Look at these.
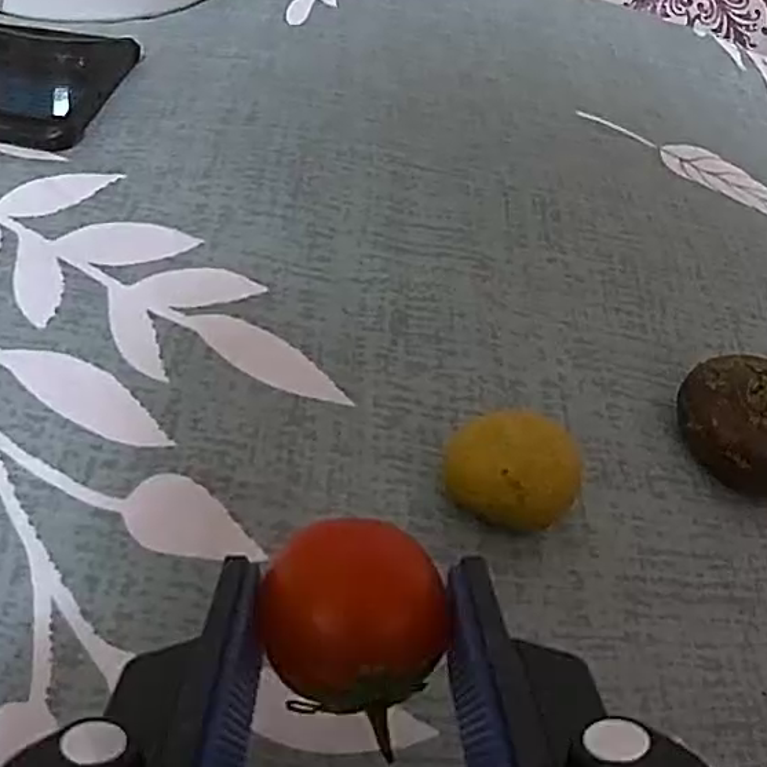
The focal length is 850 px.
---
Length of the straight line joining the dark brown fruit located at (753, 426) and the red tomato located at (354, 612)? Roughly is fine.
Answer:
5 inches
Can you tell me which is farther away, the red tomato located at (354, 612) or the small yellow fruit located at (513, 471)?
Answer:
the small yellow fruit
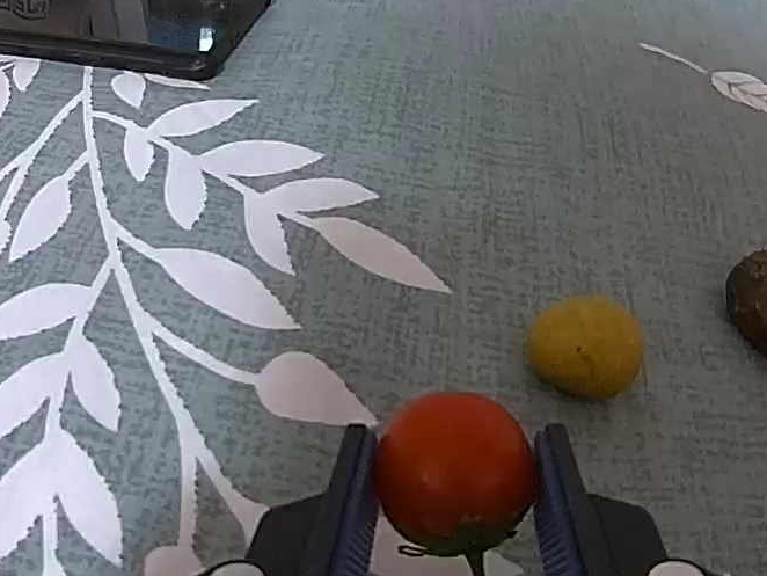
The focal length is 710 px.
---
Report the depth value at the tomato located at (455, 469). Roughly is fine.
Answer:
4 inches
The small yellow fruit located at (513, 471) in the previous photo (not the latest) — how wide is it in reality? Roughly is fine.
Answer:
1 inch
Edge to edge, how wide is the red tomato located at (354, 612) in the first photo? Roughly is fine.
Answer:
1 inch
